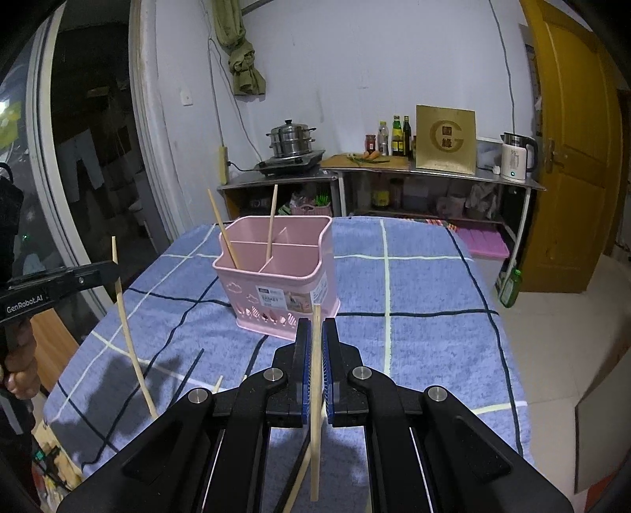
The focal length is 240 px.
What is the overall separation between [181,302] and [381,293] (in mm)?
362

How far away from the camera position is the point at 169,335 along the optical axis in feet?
1.118

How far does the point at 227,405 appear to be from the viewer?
6.5 centimetres

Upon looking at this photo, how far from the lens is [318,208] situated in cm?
127.4

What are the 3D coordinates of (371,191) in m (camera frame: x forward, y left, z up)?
(1.439, -0.359, 0.459)

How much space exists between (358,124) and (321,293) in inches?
56.47

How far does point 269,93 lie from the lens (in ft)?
4.527

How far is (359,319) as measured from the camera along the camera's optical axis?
33.6cm

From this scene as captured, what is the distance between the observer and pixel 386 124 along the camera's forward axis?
4.222 feet

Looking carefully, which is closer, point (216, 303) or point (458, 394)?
point (458, 394)

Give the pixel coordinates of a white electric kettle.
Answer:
(517, 157)

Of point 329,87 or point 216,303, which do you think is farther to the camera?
point 329,87

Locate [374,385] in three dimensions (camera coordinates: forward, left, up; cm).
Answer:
(6.9, -1.9, -3.9)

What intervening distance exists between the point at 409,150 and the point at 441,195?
1.139ft

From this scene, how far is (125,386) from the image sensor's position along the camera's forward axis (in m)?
0.253

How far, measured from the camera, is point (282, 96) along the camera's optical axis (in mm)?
1372

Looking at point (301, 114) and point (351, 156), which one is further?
point (301, 114)

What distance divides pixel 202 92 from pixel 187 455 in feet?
5.228
